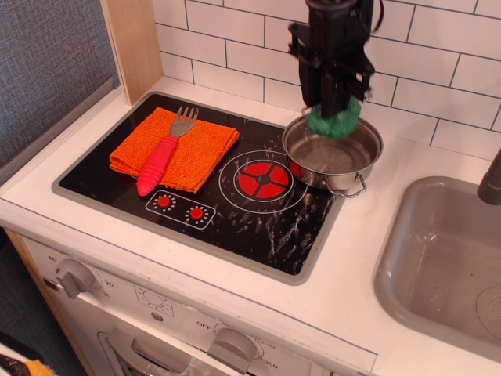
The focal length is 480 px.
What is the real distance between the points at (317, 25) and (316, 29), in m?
0.004
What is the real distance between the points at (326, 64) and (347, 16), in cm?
5.1
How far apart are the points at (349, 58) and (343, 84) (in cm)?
2.3
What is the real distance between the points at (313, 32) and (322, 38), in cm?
1.1
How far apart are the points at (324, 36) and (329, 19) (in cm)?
1.7
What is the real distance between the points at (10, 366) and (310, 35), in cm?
32.0
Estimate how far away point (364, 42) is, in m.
0.403
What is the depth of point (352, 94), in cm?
39.9
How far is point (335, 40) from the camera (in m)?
0.384
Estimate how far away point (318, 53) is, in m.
0.398
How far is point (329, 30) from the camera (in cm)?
37.6
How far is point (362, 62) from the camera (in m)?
0.383
